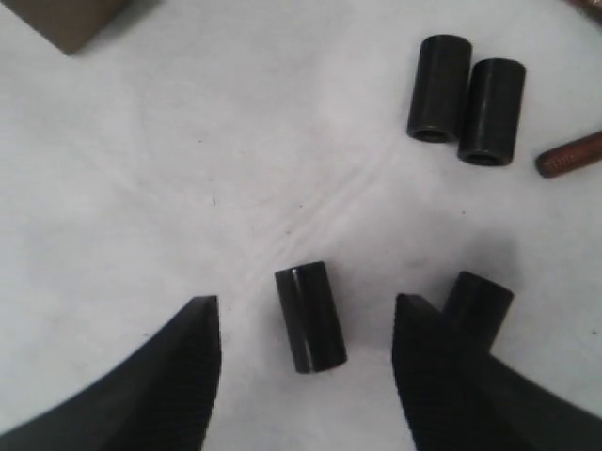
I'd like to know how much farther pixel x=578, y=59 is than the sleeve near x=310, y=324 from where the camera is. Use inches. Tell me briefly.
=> It's 0.9 inches farther away.
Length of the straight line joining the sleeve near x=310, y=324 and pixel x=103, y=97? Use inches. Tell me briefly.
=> The distance is about 4.6 inches.
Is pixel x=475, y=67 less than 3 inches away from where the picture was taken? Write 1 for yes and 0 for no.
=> 0
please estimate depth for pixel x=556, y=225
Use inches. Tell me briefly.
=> I'd estimate 6.5 inches.
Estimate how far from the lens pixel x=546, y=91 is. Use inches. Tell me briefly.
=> It's 6.7 inches away.
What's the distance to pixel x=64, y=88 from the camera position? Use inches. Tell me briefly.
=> Roughly 7.1 inches.
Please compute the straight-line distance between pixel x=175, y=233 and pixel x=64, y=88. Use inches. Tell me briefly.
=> It comes to 2.8 inches.
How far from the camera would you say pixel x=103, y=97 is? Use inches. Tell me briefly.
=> That's 7.1 inches.
